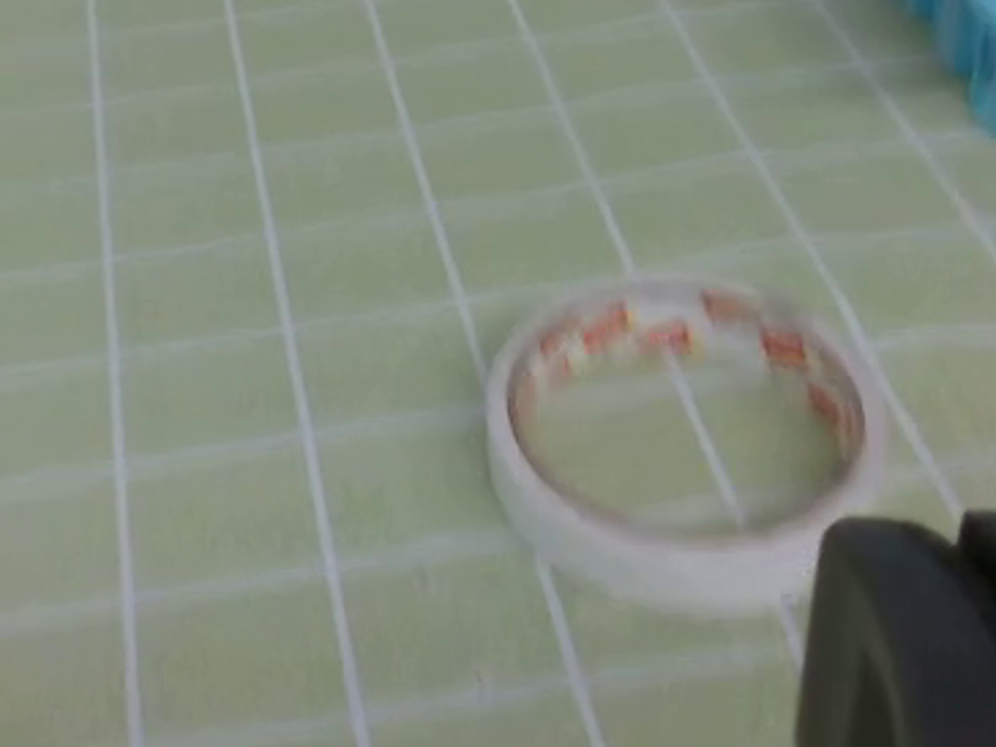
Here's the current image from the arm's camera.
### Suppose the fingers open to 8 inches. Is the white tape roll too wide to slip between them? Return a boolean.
false

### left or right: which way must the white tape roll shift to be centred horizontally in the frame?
left

